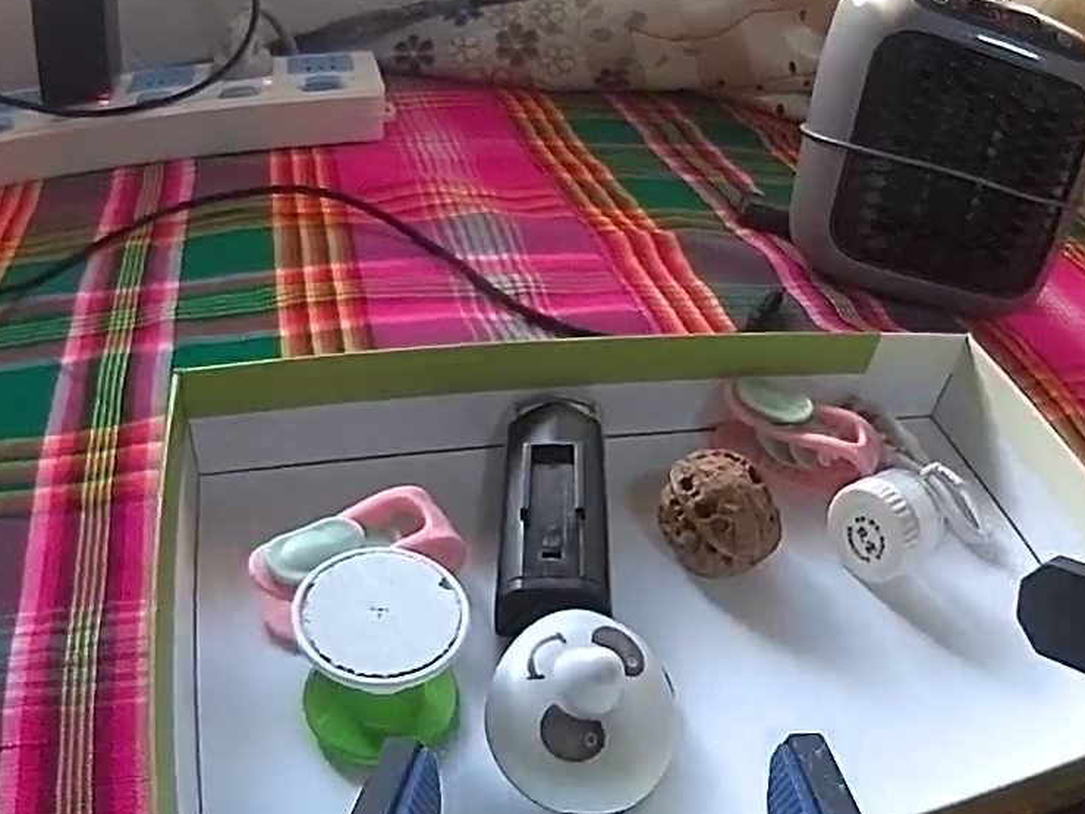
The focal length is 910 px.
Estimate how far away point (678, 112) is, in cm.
48.5
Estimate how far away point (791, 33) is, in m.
0.465
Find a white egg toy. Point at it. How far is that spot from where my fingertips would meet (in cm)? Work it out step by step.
Where the fingertips would meet: pixel (599, 766), depth: about 13.1 cm
White egg toy: pixel (581, 700), depth: about 17.2 cm
Forward = object depth - fingertip depth = 17.2 - 13.1 = 4.1 cm
Right of the fingertips: about -0.4 cm
Down from the fingertips: about -0.2 cm
Straight-line distance = sqrt(forward^2 + right^2 + down^2) = sqrt(4.1^2 + (-0.4)^2 + (-0.2)^2) = 4.1 cm
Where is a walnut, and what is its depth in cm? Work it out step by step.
Position in the image: (719, 515)
Edge pixels: (690, 455), (742, 571)
Apparent size = sqrt((742 - 690)^2 + (571 - 455)^2) = 127 px
Actual size: about 3.1 cm
Depth = focal length * actual size / apparent size = 910 * 3.1 / 127 = 22.2 cm
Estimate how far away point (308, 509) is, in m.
0.224
